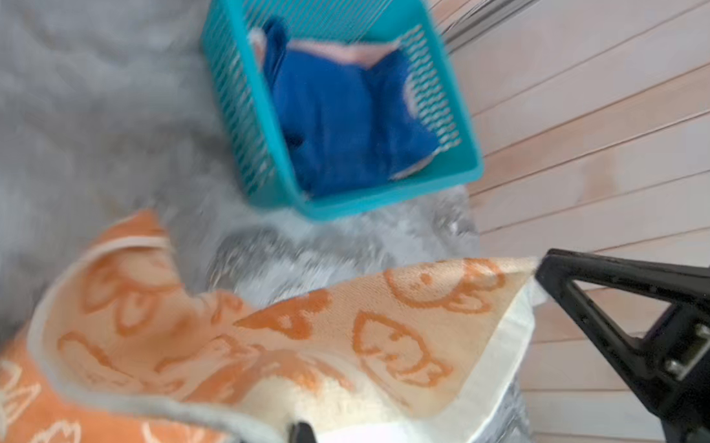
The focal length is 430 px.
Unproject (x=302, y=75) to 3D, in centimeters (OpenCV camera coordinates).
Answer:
(-6.4, -15.8, 49.1)

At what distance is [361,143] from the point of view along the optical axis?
54.1cm

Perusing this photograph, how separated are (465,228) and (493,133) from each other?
0.608ft

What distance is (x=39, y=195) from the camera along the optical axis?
0.971 ft

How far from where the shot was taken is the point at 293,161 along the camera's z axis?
0.414 m

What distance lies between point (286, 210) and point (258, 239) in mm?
51

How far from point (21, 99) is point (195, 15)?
207 millimetres

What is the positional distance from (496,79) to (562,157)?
0.166 m

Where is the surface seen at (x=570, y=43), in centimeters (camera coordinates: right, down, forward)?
(32.6, -26.0, 73.0)

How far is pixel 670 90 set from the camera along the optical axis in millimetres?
665

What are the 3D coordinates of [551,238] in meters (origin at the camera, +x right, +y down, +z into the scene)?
(0.310, 0.024, 0.774)

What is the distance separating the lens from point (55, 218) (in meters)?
0.301

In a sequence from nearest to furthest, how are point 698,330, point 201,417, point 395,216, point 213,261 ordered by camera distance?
point 201,417
point 698,330
point 213,261
point 395,216

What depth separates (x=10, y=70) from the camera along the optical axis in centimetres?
29.8

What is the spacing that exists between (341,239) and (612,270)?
0.312 m

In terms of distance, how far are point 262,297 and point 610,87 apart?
0.597 m

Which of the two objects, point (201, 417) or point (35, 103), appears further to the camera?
point (35, 103)

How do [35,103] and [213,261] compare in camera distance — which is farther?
[213,261]

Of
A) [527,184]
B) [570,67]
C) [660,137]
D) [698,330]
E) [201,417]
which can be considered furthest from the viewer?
[527,184]

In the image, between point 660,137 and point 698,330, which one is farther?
point 660,137

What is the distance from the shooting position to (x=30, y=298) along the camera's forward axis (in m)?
0.278

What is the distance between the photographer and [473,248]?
74.6cm

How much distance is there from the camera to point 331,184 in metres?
0.486
